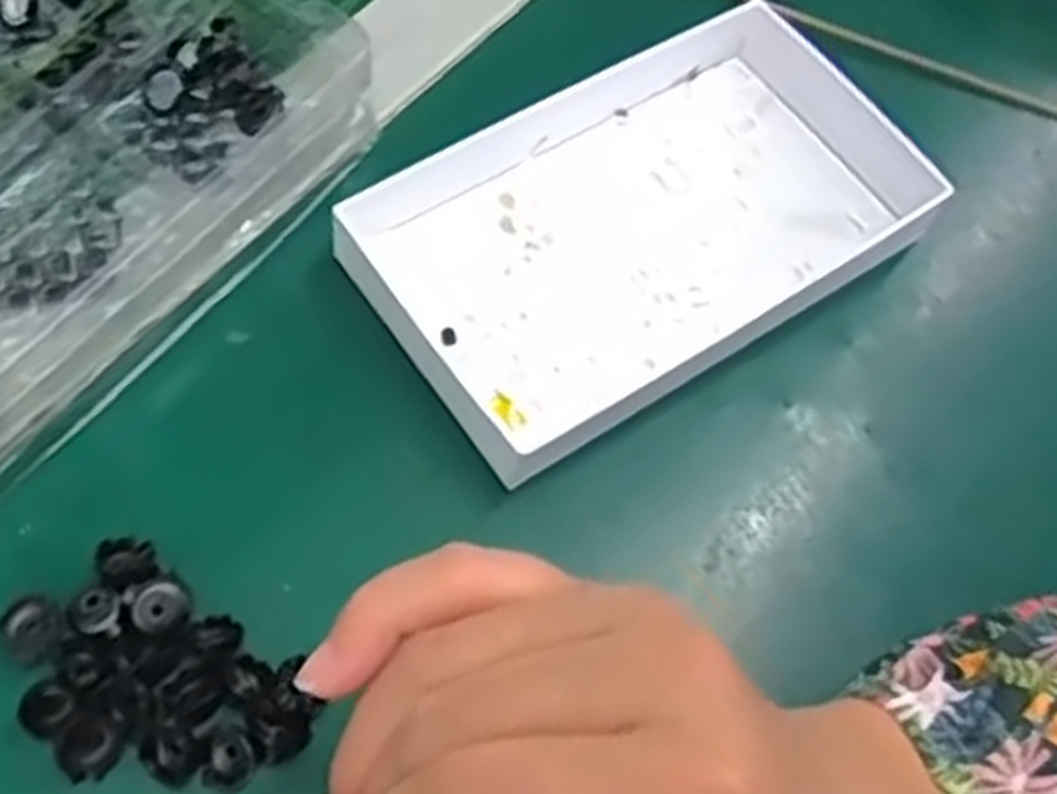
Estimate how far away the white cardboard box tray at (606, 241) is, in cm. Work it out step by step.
Endpoints: (415, 366), (862, 93)
Actual size ≈ 17.1 cm
Apparent size = √((862 - 415)² + (366 - 93)²) = 524 px
Focal length ≈ 1180 px
Depth = focal length · actual size / apparent size = 1180 · 17.1 / 524 = 38.5 cm
